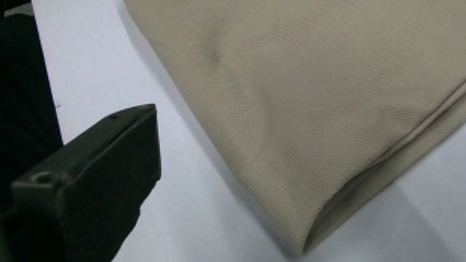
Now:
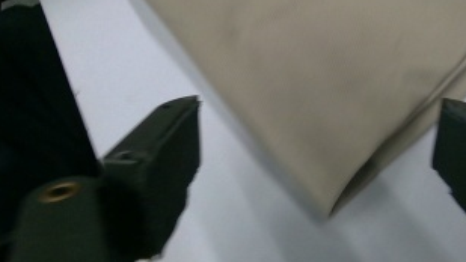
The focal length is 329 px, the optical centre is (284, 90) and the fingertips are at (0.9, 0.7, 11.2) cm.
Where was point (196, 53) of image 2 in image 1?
[178, 72]
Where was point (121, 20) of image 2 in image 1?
[111, 34]
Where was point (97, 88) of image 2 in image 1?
[79, 101]
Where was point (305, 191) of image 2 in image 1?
[275, 224]
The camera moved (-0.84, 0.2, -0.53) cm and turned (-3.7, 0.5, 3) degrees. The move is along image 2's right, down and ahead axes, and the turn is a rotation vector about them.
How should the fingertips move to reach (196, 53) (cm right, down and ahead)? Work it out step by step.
In image 1: (178, 72)
Lens distortion: small
With the camera's turn undone = (178, 72) rotated by (3.7, -0.5, -3) degrees = (173, 56)
Shift in x = 173 − 196 = -23 px
Pixels from centre = 173 − 284 = -111 px
Depth = (focal length × move right − pixels from centre × move ahead) / shift = (329 × (-0.84) − (-111) × (-0.53)) / (-23) = (-276.36 − 58.83) / (-23) = -335.19 / (-23) = 14.6 cm
Right of the camera = (x − centre x) × depth / focal length = (196 − 284) × 14.6 / 329 = -3.9 cm
Down from the camera = (y − centre y) × depth / focal length = (53 − 90) × 14.6 / 329 = -1.6 cm
From the fingertips = (right, down, depth) − fingertips = (-3.9, -1.6, 14.6) − (0.9, 0.7, 11.2) = (-4.8, -2.3, 3.4) cm
Between the fingers? no
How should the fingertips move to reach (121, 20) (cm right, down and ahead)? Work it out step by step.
In image 1: (111, 34)
Lens distortion: small
With the camera's turn undone = (111, 34) rotated by (3.7, -0.5, -3) degrees = (102, 21)
Shift in x = 102 − 121 = -19 px
Pixels from centre = 102 − 284 = -182 px
Depth = (focal length × move right − pixels from centre × move ahead) / shift = (329 × (-0.84) − (-182) × (-0.53)) / (-19) = (-276.36 − 96.46) / (-19) = -372.82 / (-19) = 19.6 cm
Right of the camera = (x − centre x) × depth / focal length = (121 − 284) × 19.6 / 329 = -9.7 cm
Down from the camera = (y − centre y) × depth / focal length = (20 − 90) × 19.6 / 329 = -4.2 cm
From the fingertips = (right, down, depth) − fingertips = (-9.7, -4.2, 19.6) − (0.9, 0.7, 11.2) = (-10.6, -4.9, 8.4) cm
Between the fingers? no
